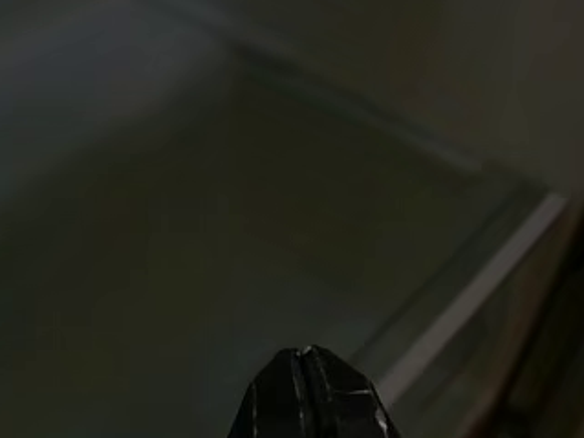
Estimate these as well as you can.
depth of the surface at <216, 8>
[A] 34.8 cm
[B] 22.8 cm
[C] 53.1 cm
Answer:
[C]
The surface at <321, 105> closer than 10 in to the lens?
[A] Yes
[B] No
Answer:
[B]
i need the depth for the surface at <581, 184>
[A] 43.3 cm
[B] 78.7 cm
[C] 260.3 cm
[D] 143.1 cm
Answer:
[A]
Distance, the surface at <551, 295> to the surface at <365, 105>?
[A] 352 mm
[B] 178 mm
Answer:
[B]
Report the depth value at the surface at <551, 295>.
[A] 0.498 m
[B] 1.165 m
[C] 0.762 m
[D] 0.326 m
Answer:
[A]
